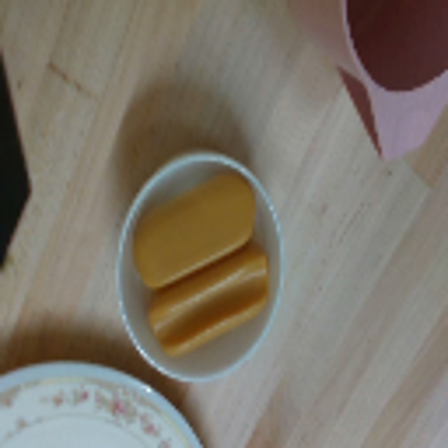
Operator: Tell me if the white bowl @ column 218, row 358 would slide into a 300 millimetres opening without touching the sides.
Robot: Yes
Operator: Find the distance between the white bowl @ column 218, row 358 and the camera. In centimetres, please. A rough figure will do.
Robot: Around 29 centimetres
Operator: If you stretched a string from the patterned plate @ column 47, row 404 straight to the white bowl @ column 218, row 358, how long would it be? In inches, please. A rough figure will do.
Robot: Around 5 inches
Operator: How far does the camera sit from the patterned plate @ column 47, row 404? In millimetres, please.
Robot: Around 326 millimetres
